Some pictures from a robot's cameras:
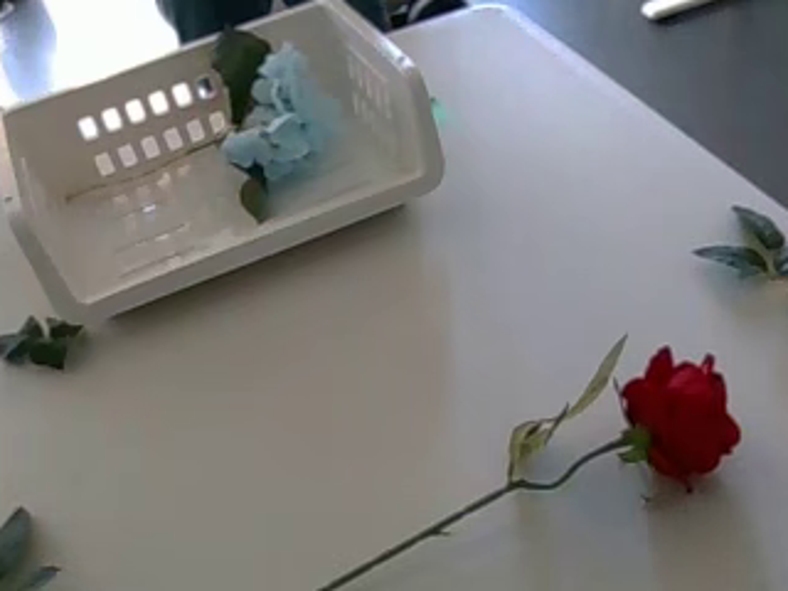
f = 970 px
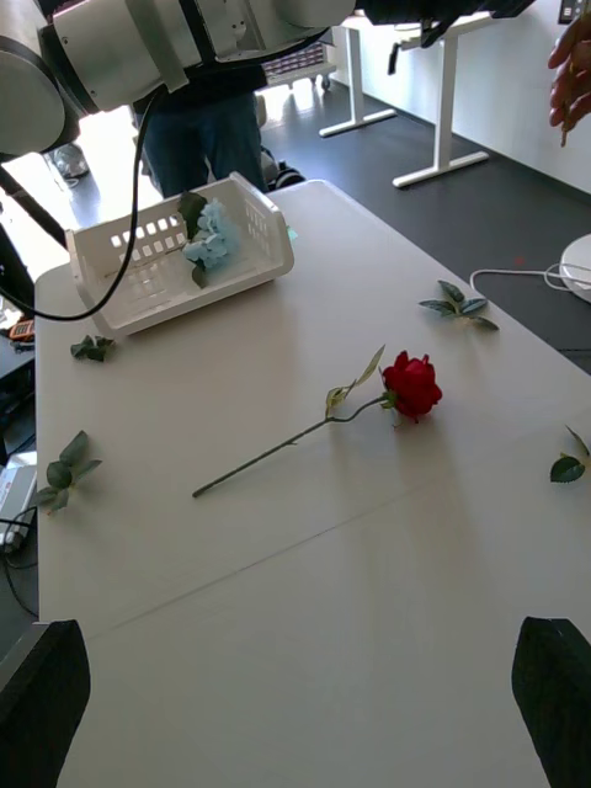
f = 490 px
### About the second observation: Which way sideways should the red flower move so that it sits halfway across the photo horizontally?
left

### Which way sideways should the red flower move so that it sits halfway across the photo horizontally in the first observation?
left

